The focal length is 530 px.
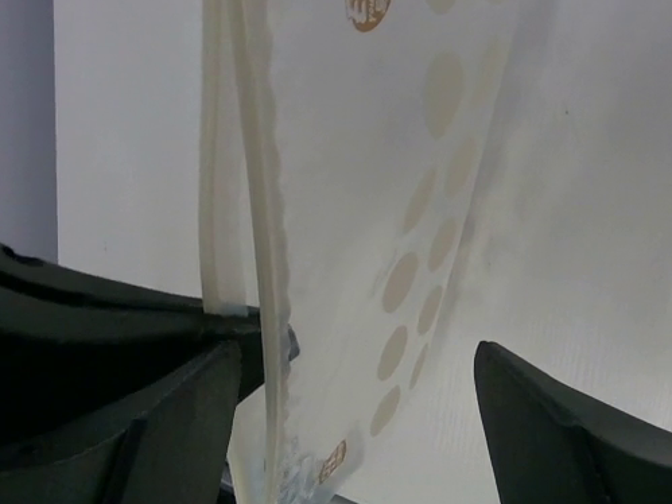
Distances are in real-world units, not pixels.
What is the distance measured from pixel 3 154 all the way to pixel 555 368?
644mm

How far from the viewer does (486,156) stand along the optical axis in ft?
1.161

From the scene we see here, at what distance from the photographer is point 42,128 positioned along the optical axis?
2.204 feet

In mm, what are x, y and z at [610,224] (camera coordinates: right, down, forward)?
(167, -17, 314)

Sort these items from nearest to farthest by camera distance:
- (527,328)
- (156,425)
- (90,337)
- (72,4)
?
(156,425) < (90,337) < (527,328) < (72,4)

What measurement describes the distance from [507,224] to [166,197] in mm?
341

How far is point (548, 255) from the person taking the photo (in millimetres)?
335

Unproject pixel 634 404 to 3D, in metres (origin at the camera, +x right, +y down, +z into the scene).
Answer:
(0.185, 0.094, 0.310)

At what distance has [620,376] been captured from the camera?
12.38 inches

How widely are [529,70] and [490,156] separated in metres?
0.058

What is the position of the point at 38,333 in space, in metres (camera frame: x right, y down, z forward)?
(-0.058, 0.016, 0.105)

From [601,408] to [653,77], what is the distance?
0.911 feet

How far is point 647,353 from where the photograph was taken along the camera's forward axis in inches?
12.04

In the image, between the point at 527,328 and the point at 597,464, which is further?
the point at 527,328

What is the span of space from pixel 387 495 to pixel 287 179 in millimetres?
354

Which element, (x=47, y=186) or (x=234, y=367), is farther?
(x=47, y=186)

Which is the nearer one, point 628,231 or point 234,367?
point 234,367

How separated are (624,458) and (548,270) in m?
0.287

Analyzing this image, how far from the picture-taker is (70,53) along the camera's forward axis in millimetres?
610

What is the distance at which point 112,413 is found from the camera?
0.309 feet

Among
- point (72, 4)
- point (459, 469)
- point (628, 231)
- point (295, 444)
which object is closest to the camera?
point (295, 444)

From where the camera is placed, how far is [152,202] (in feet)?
1.800

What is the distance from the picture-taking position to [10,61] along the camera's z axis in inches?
24.99
